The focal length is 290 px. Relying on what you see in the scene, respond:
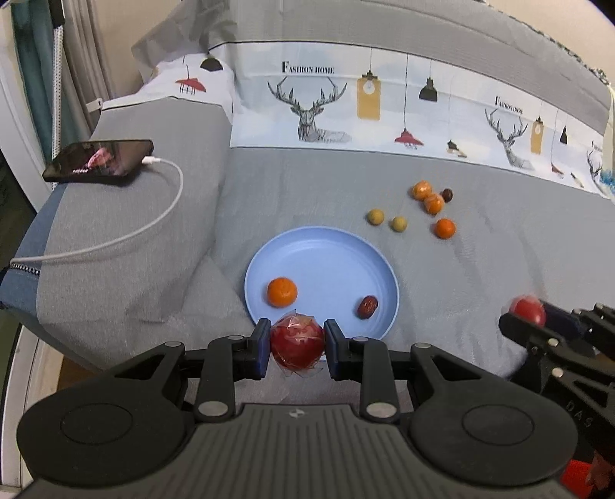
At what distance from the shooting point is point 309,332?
132mm

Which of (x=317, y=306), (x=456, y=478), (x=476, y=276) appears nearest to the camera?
(x=456, y=478)

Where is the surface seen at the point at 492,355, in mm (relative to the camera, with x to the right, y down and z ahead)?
(271, 139, 319)

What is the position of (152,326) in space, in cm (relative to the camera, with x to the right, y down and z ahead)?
(-13.3, 6.3, 22.7)

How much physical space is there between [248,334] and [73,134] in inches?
31.72

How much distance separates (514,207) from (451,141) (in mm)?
254

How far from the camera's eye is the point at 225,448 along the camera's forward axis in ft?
0.15

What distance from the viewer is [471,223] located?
0.48 meters

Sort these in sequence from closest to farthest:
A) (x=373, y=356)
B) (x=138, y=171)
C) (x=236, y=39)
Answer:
(x=373, y=356)
(x=138, y=171)
(x=236, y=39)

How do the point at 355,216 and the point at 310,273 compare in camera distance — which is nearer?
the point at 310,273

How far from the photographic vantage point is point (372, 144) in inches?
24.30

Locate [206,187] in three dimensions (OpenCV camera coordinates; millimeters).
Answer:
(-121, -90, 350)

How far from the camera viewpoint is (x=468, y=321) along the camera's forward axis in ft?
1.16

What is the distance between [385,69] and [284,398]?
0.72 metres

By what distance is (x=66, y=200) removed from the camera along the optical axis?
23.7cm

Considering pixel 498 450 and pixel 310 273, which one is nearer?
pixel 498 450

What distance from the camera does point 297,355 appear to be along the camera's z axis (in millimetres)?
128

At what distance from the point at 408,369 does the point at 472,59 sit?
2.755 ft

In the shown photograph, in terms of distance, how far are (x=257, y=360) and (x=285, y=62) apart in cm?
67.7

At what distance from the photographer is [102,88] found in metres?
0.66

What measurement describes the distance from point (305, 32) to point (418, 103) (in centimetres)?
33.6

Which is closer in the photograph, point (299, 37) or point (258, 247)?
point (258, 247)

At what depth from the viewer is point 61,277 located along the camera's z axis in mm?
189
